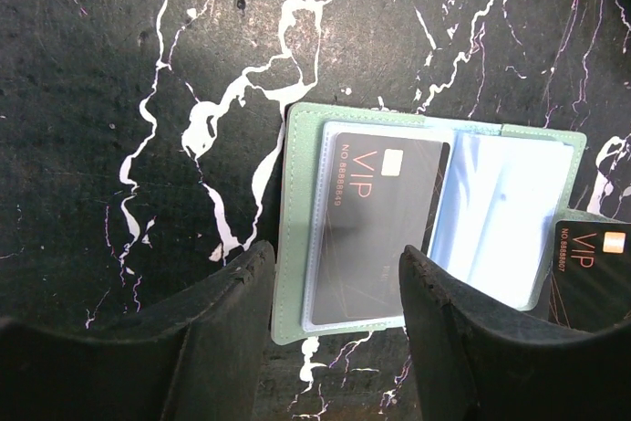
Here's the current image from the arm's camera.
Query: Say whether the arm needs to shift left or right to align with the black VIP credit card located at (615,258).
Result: Right
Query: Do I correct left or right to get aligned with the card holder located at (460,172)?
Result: Right
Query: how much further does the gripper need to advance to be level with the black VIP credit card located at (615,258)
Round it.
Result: 0.02 m
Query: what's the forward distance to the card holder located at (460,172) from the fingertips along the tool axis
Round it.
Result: 0.04 m
